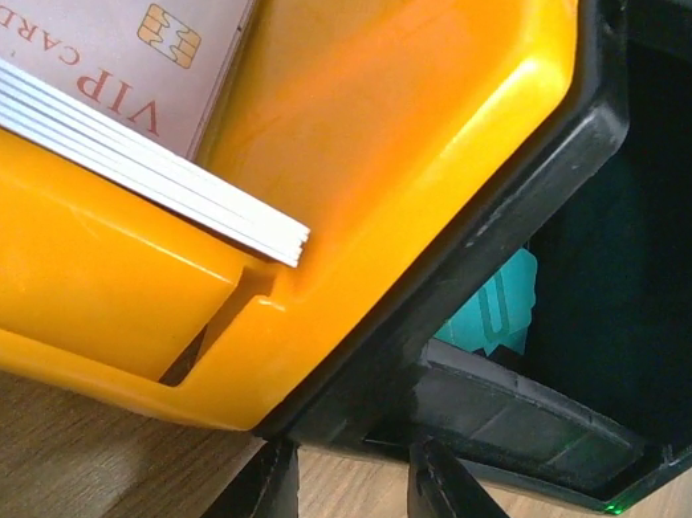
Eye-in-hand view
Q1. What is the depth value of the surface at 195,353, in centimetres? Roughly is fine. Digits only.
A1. 6

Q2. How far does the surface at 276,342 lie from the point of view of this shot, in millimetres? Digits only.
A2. 63

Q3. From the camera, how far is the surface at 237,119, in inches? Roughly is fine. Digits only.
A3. 4

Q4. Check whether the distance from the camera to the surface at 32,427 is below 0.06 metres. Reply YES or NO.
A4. NO

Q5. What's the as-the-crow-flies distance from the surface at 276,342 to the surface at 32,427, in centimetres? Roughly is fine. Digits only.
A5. 5

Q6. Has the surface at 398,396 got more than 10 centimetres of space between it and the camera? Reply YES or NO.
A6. NO

